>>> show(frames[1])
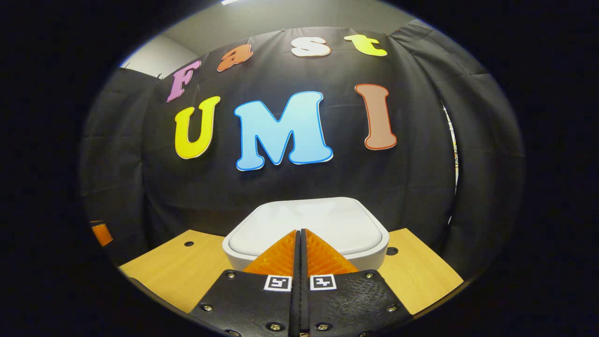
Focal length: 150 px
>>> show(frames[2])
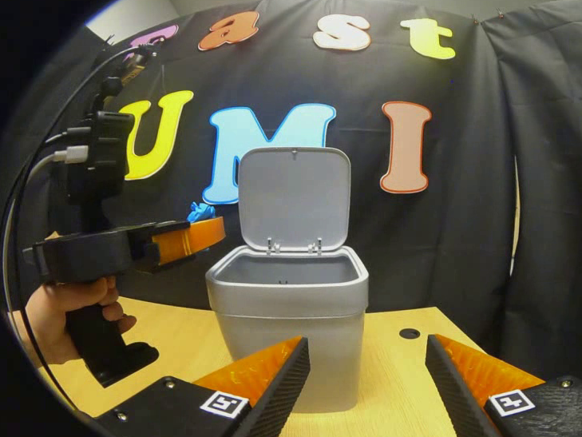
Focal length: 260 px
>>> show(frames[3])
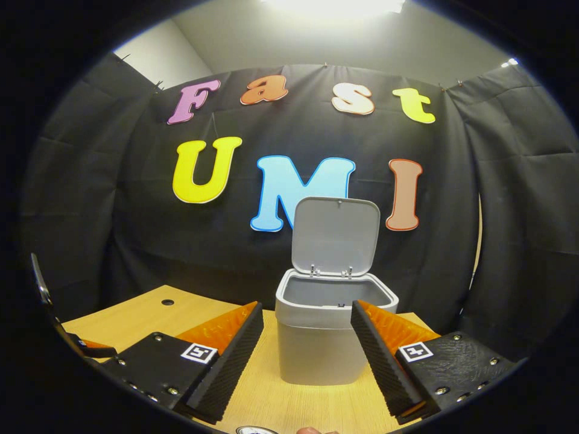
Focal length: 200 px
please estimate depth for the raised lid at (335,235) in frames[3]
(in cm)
40.7 centimetres.
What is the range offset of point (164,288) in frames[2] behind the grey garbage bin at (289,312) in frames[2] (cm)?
45.0 centimetres.
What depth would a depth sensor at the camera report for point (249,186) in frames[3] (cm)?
64.8 centimetres.
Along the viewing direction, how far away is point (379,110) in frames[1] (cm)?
45.5 centimetres.
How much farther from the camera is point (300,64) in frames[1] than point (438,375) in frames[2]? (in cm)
36.8 centimetres.
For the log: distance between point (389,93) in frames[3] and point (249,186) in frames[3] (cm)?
78.2 centimetres.
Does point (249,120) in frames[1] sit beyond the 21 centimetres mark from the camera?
Yes.
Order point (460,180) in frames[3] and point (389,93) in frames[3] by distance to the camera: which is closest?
Point (460,180) in frames[3].
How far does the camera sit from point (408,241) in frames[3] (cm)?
61.4 centimetres.
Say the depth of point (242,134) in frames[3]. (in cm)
66.0 centimetres.
